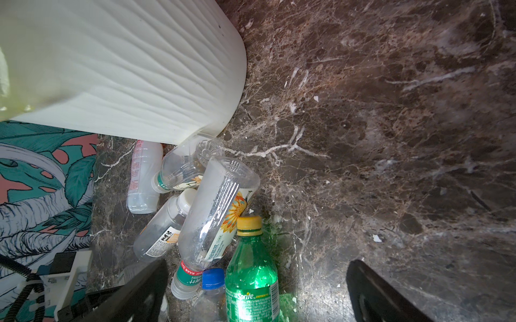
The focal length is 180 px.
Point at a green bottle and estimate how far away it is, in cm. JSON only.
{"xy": [251, 272], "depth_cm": 19.4}
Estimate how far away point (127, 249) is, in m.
0.441
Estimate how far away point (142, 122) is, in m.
0.213
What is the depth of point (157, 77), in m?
0.185
